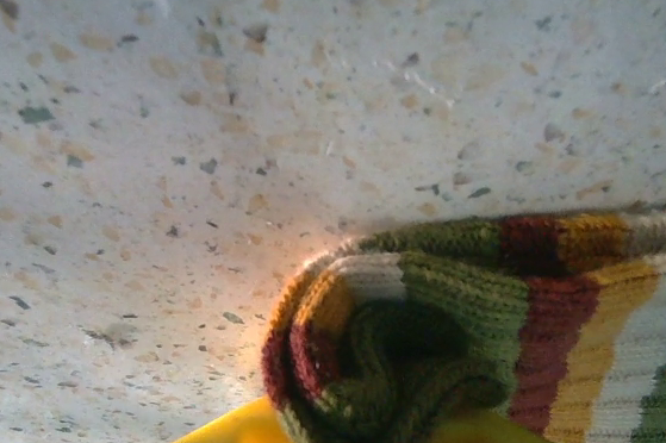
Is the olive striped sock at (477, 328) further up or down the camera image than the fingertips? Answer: Up.
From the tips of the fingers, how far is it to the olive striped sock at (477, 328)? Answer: About 1.2 in.
